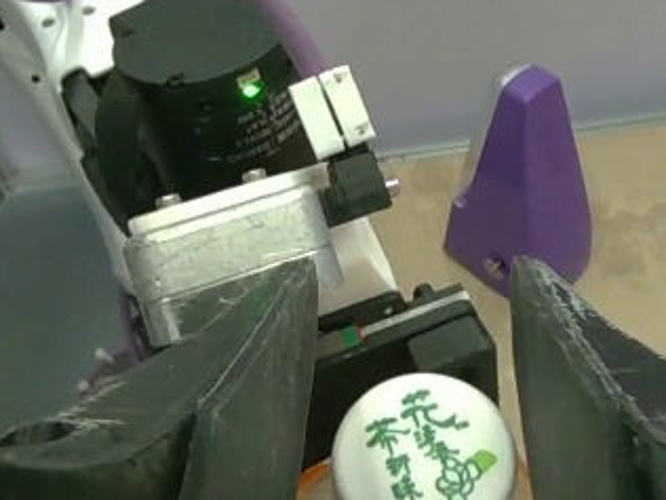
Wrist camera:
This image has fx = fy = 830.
At what distance from the camera does the spot at pixel [251, 359] appear? -> 0.099 m
What's the distance between the spot at pixel [218, 245] and the spot at pixel [15, 220]? -> 0.741 m
What depth does the camera see the spot at pixel [376, 125] at? -> 0.876 m
